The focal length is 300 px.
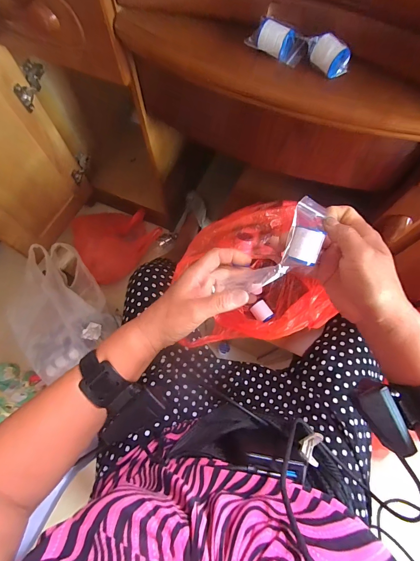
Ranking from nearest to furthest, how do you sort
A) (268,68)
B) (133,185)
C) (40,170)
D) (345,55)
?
(345,55), (268,68), (40,170), (133,185)

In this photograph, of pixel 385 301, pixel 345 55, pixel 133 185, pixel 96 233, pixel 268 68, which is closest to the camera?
pixel 385 301

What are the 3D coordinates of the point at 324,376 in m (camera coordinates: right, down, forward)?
(0.189, 0.158, 0.487)

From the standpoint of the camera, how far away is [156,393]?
45.9 cm

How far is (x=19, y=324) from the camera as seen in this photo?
80.5 cm

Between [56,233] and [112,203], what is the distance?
0.800 ft

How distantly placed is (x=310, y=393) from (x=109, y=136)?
3.234 ft

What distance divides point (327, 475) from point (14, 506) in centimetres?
32.1

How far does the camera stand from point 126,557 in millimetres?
183

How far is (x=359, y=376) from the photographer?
1.568 feet

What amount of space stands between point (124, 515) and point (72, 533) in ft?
0.11

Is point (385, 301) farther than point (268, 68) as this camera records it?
No

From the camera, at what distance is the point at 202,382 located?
497 millimetres

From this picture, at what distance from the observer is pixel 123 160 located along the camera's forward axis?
1079 mm

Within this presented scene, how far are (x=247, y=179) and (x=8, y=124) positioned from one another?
58.6 cm

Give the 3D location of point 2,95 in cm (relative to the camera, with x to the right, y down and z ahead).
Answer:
(-46.1, -41.1, 65.5)

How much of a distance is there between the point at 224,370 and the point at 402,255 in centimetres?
48.1

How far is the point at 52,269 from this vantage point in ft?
2.50

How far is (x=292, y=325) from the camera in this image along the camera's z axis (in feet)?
1.57

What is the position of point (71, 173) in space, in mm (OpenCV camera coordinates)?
(-441, -339, 939)

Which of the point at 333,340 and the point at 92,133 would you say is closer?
the point at 333,340

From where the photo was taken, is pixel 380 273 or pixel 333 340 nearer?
pixel 380 273

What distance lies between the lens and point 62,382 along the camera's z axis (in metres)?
0.30
